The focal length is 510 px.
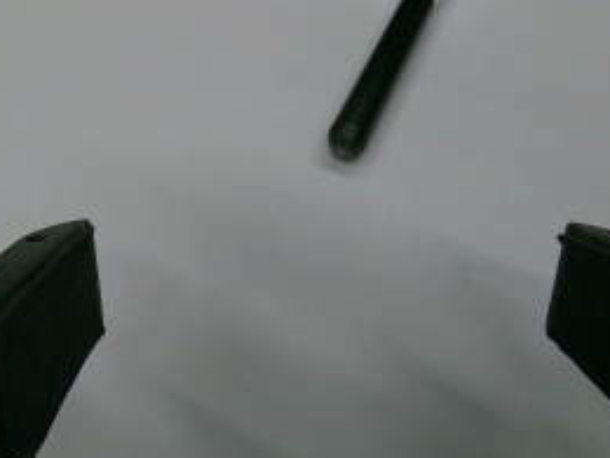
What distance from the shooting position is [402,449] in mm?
109

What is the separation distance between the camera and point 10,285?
2.60 inches

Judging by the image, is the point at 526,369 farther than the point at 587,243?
Yes

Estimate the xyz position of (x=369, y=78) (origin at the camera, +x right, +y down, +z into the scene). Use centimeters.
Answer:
(1.9, -4.6, 15.5)

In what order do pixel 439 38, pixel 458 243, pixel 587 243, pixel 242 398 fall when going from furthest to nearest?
pixel 439 38 → pixel 458 243 → pixel 242 398 → pixel 587 243

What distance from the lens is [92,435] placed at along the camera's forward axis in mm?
109

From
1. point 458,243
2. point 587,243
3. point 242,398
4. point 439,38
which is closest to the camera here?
point 587,243

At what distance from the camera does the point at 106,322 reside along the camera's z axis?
0.401 ft

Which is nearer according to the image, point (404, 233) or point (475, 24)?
point (404, 233)

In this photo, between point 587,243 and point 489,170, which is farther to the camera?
point 489,170

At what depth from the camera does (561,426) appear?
113mm

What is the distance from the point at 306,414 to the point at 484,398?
0.131ft

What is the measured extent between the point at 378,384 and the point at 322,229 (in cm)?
4.3

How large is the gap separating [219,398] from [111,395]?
0.025m

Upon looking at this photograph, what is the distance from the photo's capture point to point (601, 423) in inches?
4.47

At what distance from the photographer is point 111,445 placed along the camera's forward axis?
0.354 ft

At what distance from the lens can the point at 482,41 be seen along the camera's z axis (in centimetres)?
18.1

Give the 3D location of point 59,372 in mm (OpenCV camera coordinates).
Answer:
(-37, 22, 75)

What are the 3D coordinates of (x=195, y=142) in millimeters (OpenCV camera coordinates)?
(-33, -27, 154)

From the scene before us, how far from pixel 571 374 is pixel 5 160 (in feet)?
0.533

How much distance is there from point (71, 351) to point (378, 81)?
0.115 m

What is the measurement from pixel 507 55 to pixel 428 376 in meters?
0.118

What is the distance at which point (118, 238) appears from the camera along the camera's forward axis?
0.135 m
